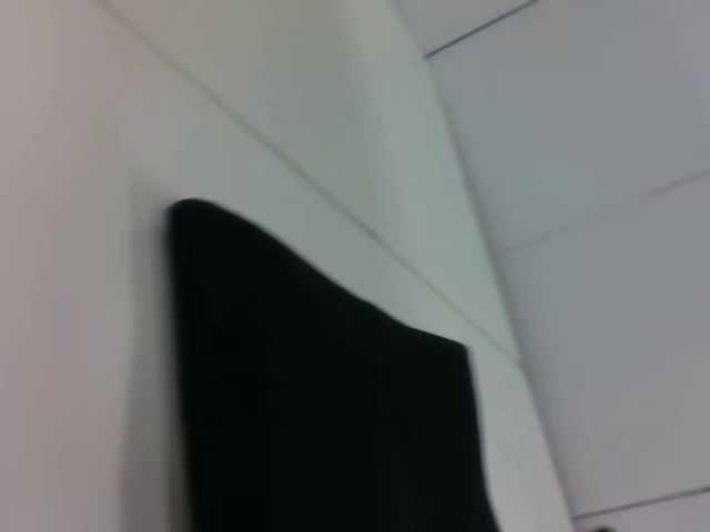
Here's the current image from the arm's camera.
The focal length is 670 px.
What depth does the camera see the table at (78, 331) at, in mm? 228 millimeters
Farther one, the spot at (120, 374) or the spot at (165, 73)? The spot at (165, 73)
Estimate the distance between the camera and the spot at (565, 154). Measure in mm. 971 millimeters
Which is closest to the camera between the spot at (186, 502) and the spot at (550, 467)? The spot at (186, 502)
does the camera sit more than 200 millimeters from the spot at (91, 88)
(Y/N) Y
